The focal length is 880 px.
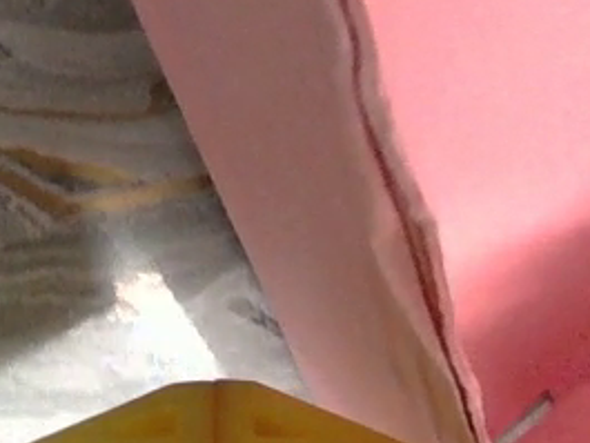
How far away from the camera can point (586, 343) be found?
0.139 meters

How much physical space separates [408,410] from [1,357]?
0.046 metres

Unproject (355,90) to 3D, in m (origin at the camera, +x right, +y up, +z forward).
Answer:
(0.005, 0.010, 0.067)

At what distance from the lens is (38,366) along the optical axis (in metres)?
0.103

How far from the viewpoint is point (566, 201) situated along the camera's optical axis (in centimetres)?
12.7

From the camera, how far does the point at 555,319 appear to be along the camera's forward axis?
134mm

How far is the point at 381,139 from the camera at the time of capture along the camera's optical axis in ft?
0.229

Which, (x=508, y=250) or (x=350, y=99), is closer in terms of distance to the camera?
(x=350, y=99)

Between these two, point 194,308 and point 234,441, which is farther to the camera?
point 194,308

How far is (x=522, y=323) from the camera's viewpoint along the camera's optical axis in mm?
131

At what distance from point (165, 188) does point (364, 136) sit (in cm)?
4.0

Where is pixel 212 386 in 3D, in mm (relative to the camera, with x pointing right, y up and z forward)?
(-8, -16, 89)

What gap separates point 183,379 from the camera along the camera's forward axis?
116 mm

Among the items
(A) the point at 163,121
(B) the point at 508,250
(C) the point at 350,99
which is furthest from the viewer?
(B) the point at 508,250

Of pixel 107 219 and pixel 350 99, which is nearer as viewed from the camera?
pixel 350 99

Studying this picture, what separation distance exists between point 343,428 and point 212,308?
0.036 m

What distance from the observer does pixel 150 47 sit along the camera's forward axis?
0.095m

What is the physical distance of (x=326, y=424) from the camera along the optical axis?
8.2 cm

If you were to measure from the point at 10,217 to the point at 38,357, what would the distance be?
0.061 ft

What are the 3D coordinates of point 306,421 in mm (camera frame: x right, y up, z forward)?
(1, -18, 82)

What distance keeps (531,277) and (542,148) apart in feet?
0.063

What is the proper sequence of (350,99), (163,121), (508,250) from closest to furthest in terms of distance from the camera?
(350,99)
(163,121)
(508,250)
